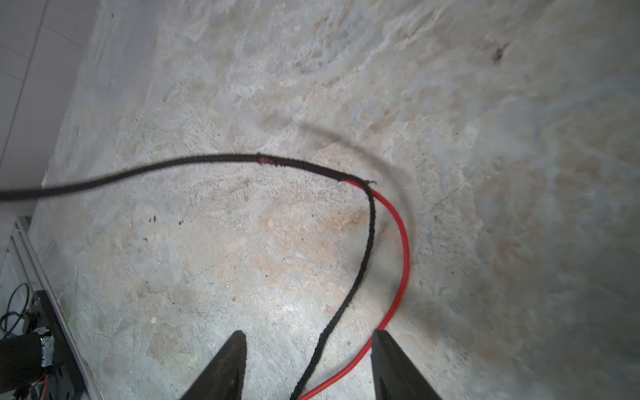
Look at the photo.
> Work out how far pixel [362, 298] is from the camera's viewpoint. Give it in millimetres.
145 mm.
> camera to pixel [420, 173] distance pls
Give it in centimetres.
13.7 cm.
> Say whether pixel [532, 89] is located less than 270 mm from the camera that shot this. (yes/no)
Yes.
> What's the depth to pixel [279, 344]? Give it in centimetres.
16.9 cm.
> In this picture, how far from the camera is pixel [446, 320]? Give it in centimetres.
12.4 cm.
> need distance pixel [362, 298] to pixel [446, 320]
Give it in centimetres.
4.7 cm.
